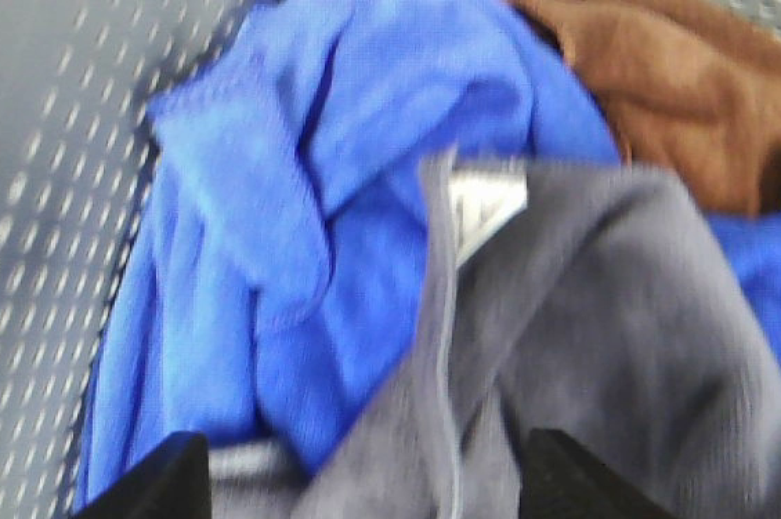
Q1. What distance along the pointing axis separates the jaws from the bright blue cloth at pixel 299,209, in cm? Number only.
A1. 9.1

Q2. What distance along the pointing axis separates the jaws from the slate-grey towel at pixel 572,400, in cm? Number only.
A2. 7.2

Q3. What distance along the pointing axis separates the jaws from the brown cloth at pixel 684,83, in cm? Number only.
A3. 14.6

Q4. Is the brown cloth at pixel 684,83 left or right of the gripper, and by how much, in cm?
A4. 11.3 right

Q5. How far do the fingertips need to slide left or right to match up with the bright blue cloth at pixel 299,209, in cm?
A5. 1.7 left

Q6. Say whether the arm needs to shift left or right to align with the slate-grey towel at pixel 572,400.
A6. right

